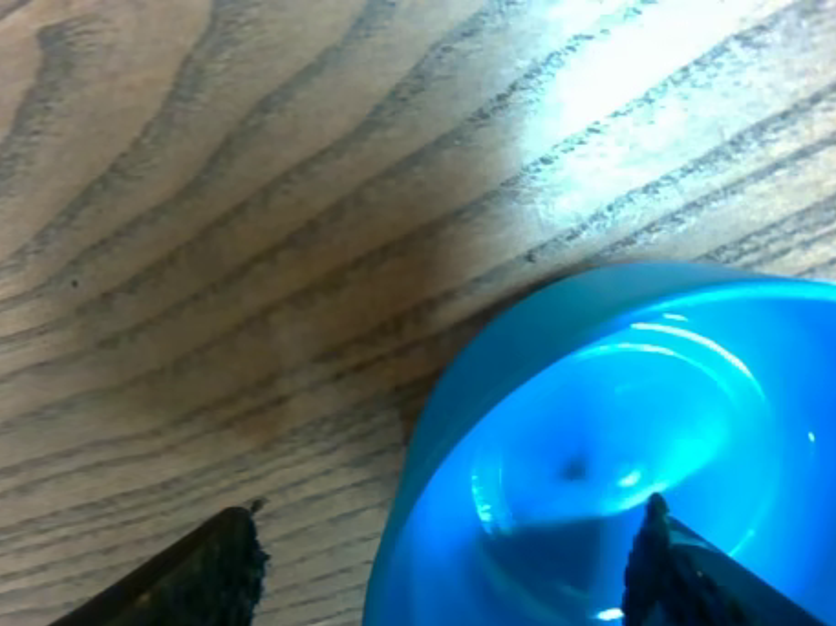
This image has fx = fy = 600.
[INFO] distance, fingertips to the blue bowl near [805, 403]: 6 centimetres.
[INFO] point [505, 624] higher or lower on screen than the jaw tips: Lower.
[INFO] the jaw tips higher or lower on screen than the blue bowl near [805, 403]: Lower.
